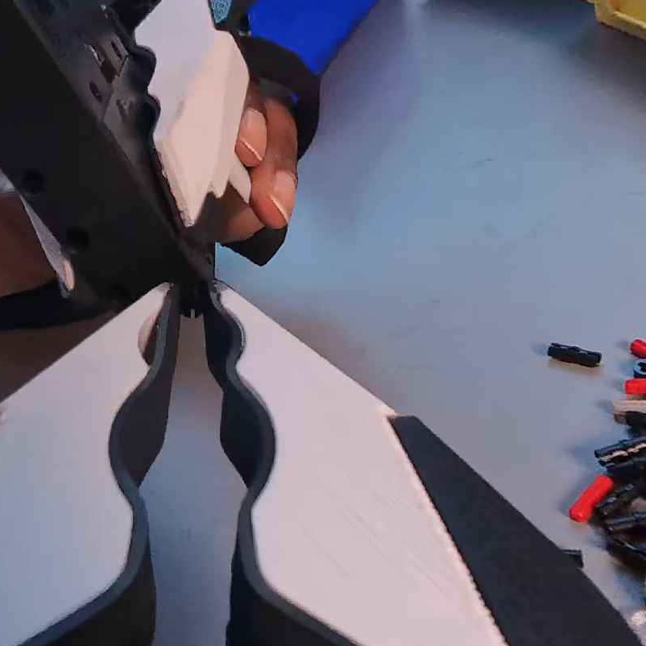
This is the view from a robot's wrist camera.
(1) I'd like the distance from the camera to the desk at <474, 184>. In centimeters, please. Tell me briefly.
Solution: Looks like 34.7 centimeters.
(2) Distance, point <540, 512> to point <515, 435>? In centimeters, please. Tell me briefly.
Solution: Roughly 3.0 centimeters.
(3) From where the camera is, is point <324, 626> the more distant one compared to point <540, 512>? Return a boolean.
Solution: false
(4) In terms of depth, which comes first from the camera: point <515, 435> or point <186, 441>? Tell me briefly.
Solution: Point <515, 435>, I think.
